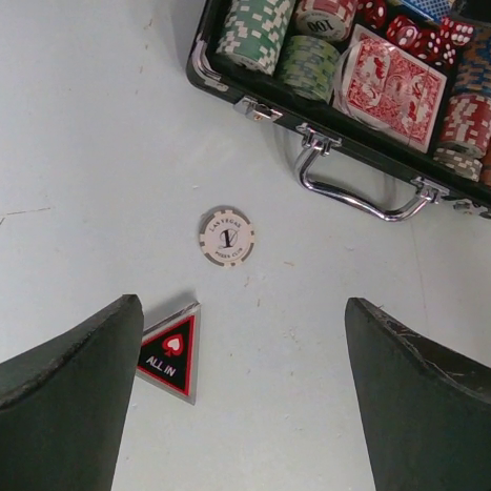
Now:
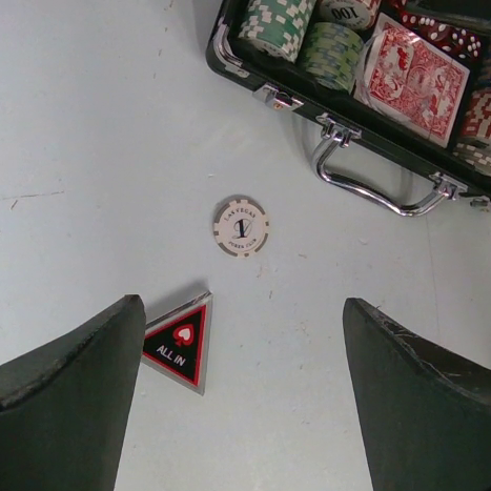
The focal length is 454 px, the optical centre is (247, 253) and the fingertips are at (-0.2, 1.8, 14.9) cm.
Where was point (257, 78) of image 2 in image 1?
[236, 91]
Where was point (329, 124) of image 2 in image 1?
[309, 134]
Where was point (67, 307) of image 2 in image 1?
[56, 321]
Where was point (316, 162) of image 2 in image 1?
[299, 171]
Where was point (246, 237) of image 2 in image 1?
[232, 247]
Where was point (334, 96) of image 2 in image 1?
[313, 106]
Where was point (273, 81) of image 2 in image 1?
[252, 94]
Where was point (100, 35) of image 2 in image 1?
[82, 55]
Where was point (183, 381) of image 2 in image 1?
[174, 391]
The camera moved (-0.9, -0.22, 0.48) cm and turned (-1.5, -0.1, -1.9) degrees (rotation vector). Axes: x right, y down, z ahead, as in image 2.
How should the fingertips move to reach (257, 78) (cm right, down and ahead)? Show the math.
In image 1: (236, 91)
Lens distortion: small
Without the rotation = (236, 91) rotated by (1.5, 0.1, 1.9) degrees = (242, 77)
Shift in x = 242 − 257 = -15 px
Pixels from centre = 242 − 247 = -5 px
Depth = (focal length × move right − pixels from centre × move ahead) / shift = (454 × (-0.9) − (-5) × 0.48) / (-15) = (-408.6 − (-2.4)) / (-15) = -406.2 / (-15) = 27.1 cm
Right of the camera = (x − centre x) × depth / focal length = (257 − 247) × 27.1 / 454 = 0.6 cm
Down from the camera = (y − centre y) × depth / focal length = (78 − 253) × 27.1 / 454 = -10.4 cm
Offset = (right, down, depth) − fingertips = (0.6, -10.4, 27.1) − (-0.2, 1.8, 14.9) = (0.8, -12.2, 12.2) cm
Between the fingers? no
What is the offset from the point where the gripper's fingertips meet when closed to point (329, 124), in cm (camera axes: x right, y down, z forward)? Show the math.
In image 1: (309, 134)
Lens distortion: small
Without the rotation = (309, 134) rotated by (1.5, 0.1, 1.9) degrees = (314, 123)
Shift in x = 314 − 329 = -15 px
Pixels from centre = 314 − 247 = 67 px
Depth = (focal length × move right − pixels from centre × move ahead) / shift = (454 × (-0.9) − 67 × 0.48) / (-15) = (-408.6 − 32.16) / (-15) = -440.76 / (-15) = 29.4 cm
Right of the camera = (x − centre x) × depth / focal length = (329 − 247) × 29.4 / 454 = 5.3 cm
Down from the camera = (y − centre y) × depth / focal length = (124 − 253) × 29.4 / 454 = -8.4 cm
Offset = (right, down, depth) − fingertips = (5.3, -8.4, 29.4) − (-0.2, 1.8, 14.9) = (5.5, -10.2, 14.5) cm
Between the fingers? no
